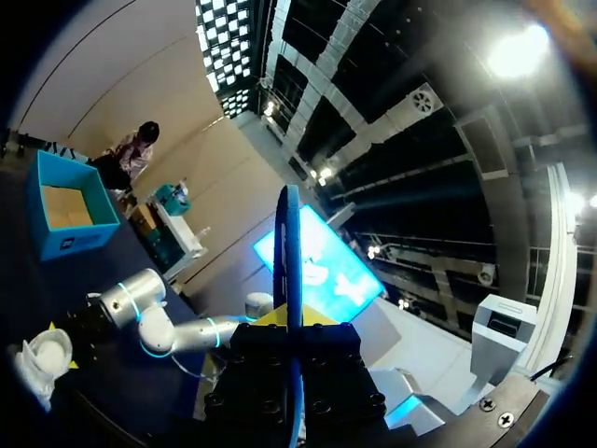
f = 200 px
i need the depth for the spot at pixel 367,343
(Unit: feet) Digits only.
6.5
i need the depth for the spot at pixel 465,242
(Unit: feet) Digits only.
12.8
i need the depth for the spot at pixel 399,345
(Unit: feet) Digits only.
6.4
